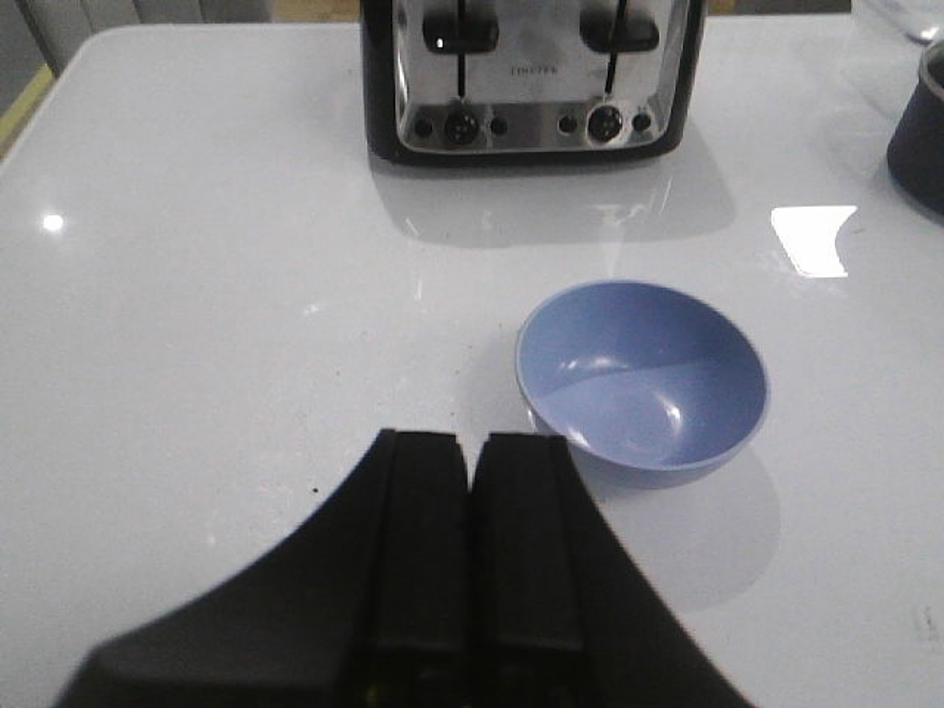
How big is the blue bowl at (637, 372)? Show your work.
Real size ≈ 13.2 cm
Edges: (518, 343), (761, 422)
Size in pixels = sqrt((761 - 518)^2 + (422 - 343)^2) = 256 px
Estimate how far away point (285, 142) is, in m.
0.638
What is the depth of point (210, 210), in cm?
56.9
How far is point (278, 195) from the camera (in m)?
0.583
